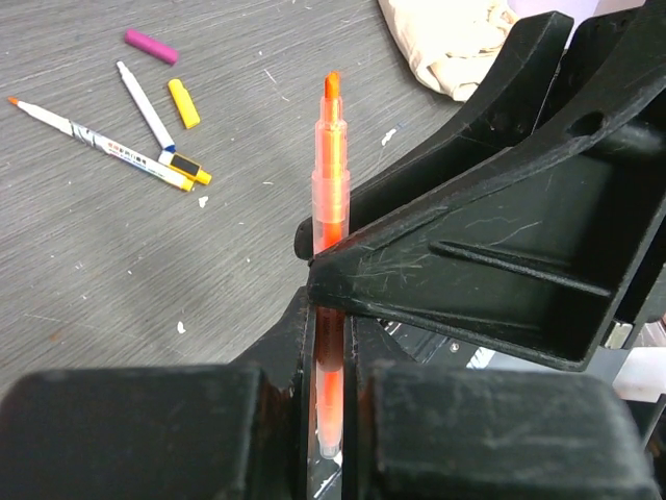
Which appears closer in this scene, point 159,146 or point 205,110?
point 159,146

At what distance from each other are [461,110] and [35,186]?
29.4 centimetres

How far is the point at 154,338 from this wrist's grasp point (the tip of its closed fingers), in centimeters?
21.3

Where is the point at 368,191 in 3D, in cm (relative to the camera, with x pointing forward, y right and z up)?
(13.7, 1.2, 2.0)

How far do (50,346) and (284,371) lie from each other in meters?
0.272

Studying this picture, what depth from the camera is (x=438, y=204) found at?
106 millimetres

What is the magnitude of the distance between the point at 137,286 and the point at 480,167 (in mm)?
279

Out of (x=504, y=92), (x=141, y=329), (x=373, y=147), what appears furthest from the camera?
(x=373, y=147)

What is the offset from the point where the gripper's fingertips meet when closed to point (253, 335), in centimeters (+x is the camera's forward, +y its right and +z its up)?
(19.9, -6.6, -5.5)

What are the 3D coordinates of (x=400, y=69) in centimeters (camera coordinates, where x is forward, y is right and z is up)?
(51.0, 8.4, 22.9)

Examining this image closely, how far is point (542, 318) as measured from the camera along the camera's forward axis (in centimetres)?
12.3

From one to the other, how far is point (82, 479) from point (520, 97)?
0.495ft

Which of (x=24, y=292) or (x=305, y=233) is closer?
(x=305, y=233)

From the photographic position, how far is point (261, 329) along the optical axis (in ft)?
1.160

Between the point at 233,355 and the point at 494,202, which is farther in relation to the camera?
the point at 233,355

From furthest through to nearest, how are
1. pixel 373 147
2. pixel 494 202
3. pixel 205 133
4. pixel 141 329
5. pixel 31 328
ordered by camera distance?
1. pixel 373 147
2. pixel 205 133
3. pixel 141 329
4. pixel 31 328
5. pixel 494 202

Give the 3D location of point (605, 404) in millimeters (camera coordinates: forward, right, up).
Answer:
(33, 22, -13)

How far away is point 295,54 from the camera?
1.409ft

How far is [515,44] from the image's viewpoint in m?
0.143

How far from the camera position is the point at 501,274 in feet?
0.380

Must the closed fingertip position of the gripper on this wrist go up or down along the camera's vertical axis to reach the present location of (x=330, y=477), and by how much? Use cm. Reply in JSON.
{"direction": "down", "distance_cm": 18.2}

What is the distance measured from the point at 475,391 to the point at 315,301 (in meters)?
0.082

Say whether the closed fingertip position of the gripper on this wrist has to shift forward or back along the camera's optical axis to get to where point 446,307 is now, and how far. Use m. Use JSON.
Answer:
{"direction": "back", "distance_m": 0.031}

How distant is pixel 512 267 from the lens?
11.2cm

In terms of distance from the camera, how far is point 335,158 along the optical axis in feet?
0.331

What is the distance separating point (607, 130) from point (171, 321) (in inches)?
11.98

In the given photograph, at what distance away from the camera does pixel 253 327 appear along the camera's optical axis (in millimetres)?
350
